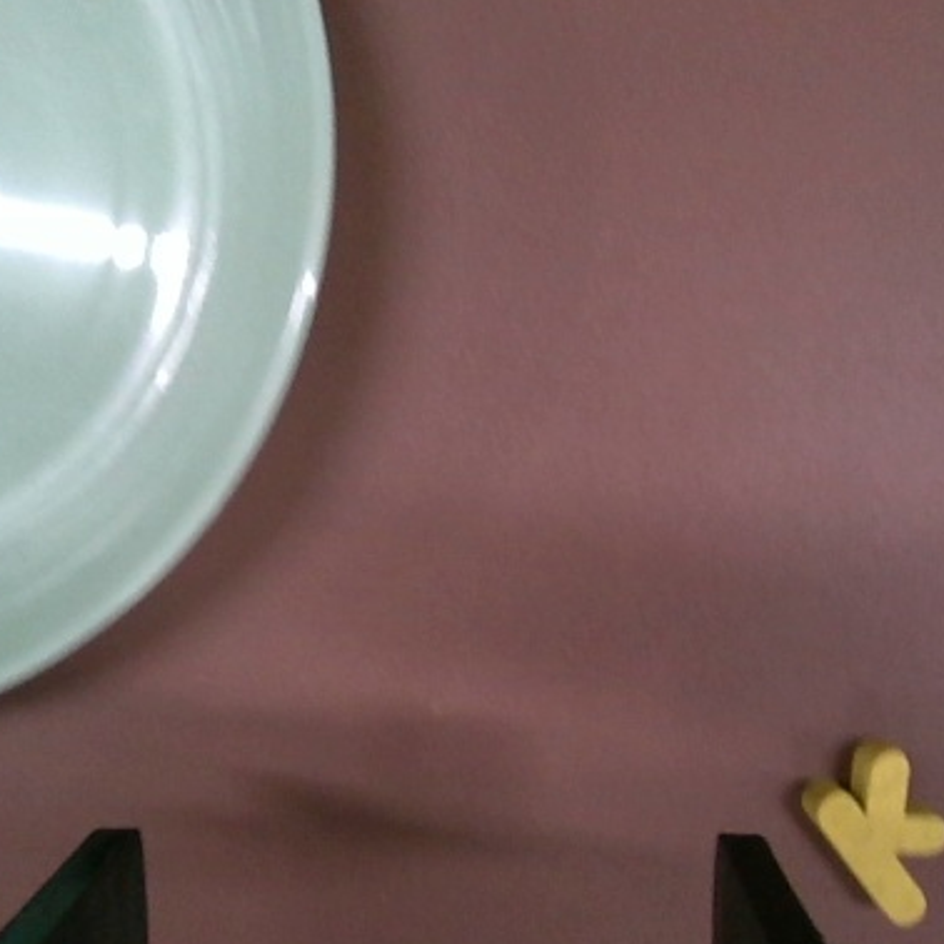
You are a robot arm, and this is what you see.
In this image, how far are the gripper's fingertips from the green plate at (x=8, y=156)? Round it. Write numbers in words. -> Six inches
